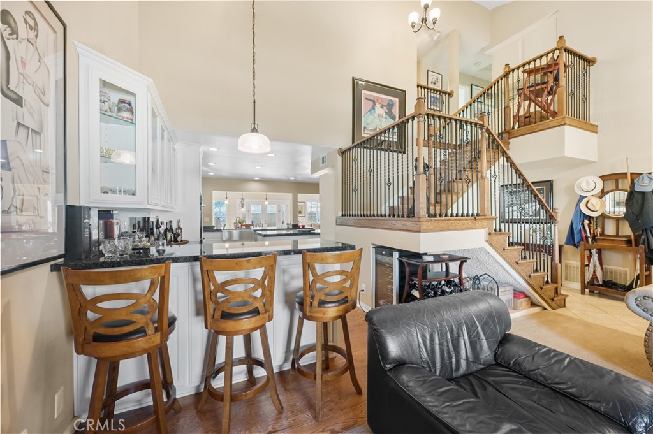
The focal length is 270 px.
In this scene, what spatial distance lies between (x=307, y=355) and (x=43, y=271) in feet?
6.19

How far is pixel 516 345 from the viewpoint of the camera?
166 centimetres

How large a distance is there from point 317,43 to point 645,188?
204 inches

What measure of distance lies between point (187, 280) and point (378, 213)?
2.47 metres

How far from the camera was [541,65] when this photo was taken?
15.6 ft

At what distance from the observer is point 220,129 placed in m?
3.31

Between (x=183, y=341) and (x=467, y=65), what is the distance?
8.91 meters

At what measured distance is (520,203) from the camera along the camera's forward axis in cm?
396

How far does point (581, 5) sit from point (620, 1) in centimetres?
64

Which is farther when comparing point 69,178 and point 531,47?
point 531,47

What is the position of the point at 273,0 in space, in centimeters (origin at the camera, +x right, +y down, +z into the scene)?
(-69, -285, 349)

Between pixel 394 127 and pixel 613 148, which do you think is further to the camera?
pixel 613 148

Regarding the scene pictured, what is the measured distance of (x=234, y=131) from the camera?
3.38m

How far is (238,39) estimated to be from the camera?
3.32 m

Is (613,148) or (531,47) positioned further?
(531,47)

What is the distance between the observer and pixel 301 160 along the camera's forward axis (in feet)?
16.8

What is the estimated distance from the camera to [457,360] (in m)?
1.57

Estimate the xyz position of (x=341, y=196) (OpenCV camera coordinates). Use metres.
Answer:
(0.25, -0.34, 4.46)

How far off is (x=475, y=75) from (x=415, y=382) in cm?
920

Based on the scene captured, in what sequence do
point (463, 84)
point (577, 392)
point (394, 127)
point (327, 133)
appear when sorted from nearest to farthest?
point (577, 392)
point (394, 127)
point (327, 133)
point (463, 84)

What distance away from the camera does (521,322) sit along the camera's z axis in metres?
3.50

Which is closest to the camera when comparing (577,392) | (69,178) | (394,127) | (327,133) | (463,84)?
(577,392)

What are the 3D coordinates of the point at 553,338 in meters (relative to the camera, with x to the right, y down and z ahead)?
(2.56, 1.37, 2.99)
